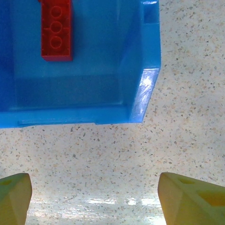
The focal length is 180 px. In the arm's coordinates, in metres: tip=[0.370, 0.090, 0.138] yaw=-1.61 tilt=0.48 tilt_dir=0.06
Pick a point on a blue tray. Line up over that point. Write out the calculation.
Blue tray: pixel (146, 89)
Going straight down, the gripper lands at: (99, 145)
Error right in the image ≈ 0.034 m
Error up in the image ≈ 0.051 m
Image right, in the arm's axes = (cos(yaw), sin(yaw)) = (cos(-1.61), sin(-1.61)) = (-0.039, -0.999)
Image up, in the arm's axes = (-sin(yaw), cos(yaw)) = (0.999, -0.039)
Move = error right × image right + error up × image up = 0.034 × (-0.039, -0.999) + 0.051 × (0.999, -0.039) = (0.050, -0.036) m
Goal = tip + move = (0.370, 0.090) + (0.050, -0.036) = (0.420, 0.054) m
Distance to move = √(0.050² + (-0.036)²) = 0.062 m
Lined up already (within 0.02 m)? 0.062 ≥ 0.02, so no
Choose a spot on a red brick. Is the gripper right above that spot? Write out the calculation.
Red brick: pixel (55, 33)
Going straight down, the gripper lands at: (99, 145)
Error right in the image ≈ -0.044 m
Error up in the image ≈ 0.123 m
Image right, in the arm's axes = (cos(yaw), sin(yaw)) = (cos(-1.61), sin(-1.61)) = (-0.039, -0.999)
Image up, in the arm's axes = (-sin(yaw), cos(yaw)) = (0.999, -0.039)
Move = error right × image right + error up × image up = -0.044 × (-0.039, -0.999) + 0.123 × (0.999, -0.039) = (0.125, 0.039) m
Goal = tip + move = (0.370, 0.090) + (0.125, 0.039) = (0.495, 0.129) m
Distance to move = √(0.125² + 0.039²) = 0.131 m
Lined up (within 0.02 m)? 0.131 ≥ 0.02, so no
